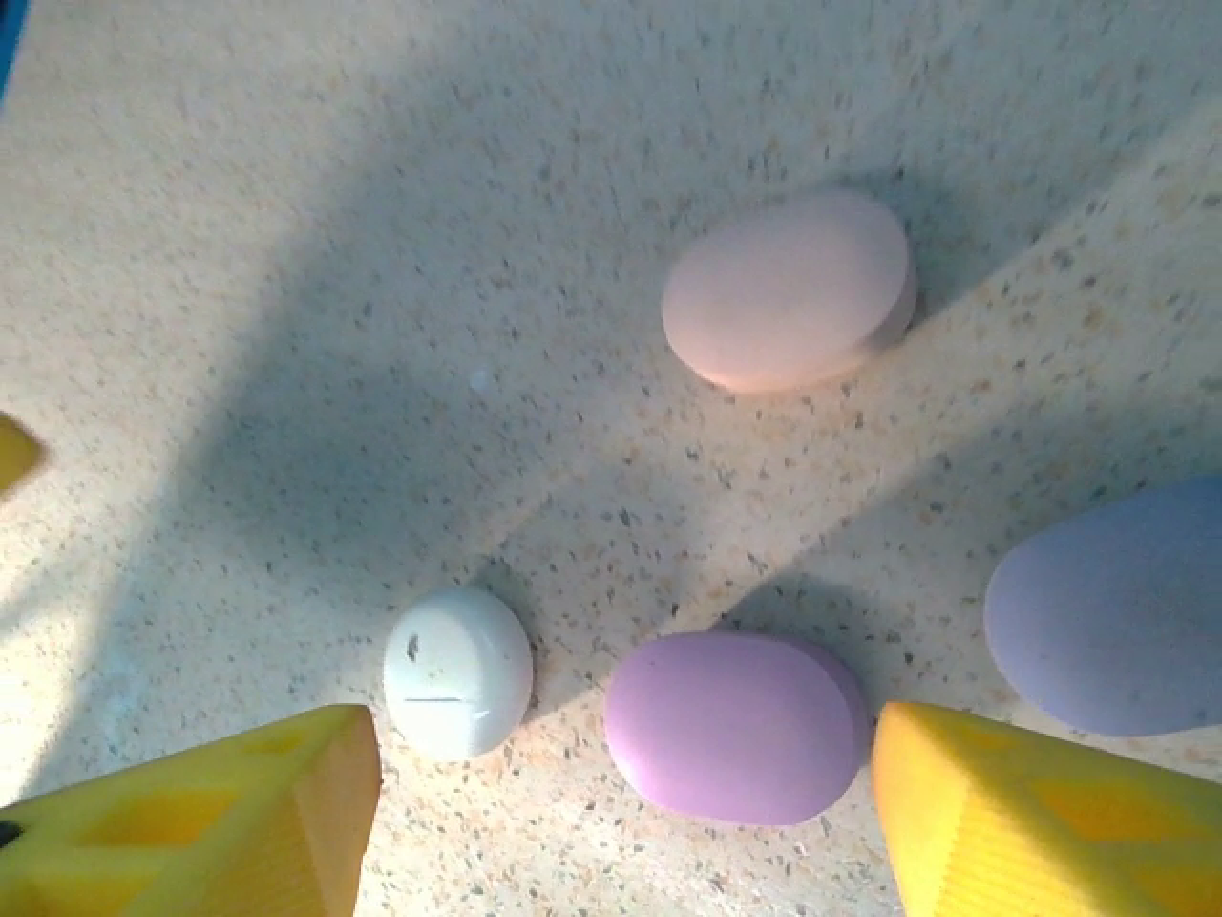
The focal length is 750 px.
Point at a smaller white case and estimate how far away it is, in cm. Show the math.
Position in the image: (459, 671)
Edge pixels: (441, 591), (474, 756)
Size in the image = √((474 - 441)² + (756 - 591)²) = 168 px
Physical size ≈ 4.7 cm
Distance from the camera = focal length · physical size / size in the image = 750 · 4.7 / 168 = 21.0 cm
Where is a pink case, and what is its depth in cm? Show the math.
Position in the image: (787, 289)
Edge pixels: (666, 338), (912, 254)
Size in the image = √((912 - 666)² + (338 - 254)²) = 260 px
Physical size ≈ 5.9 cm
Distance from the camera = focal length · physical size / size in the image = 750 · 5.9 / 260 = 17.0 cm
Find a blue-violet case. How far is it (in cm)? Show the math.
Position in the image: (1117, 606)
Edge pixels: (1102, 507), (1102, 734)
Size in the image = 734 - 507 = 227 px
Physical size ≈ 4.1 cm
Distance from the camera = focal length · physical size / size in the image = 750 · 4.1 / 227 = 13.5 cm
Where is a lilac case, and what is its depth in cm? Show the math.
Position in the image: (737, 726)
Edge pixels: (727, 821), (746, 633)
Size in the image = √((746 - 727)² + (821 - 633)²) = 189 px
Physical size ≈ 4.0 cm
Distance from the camera = focal length · physical size / size in the image = 750 · 4.0 / 189 = 15.9 cm
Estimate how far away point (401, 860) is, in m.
0.235
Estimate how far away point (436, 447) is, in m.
0.252
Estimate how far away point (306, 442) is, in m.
0.285
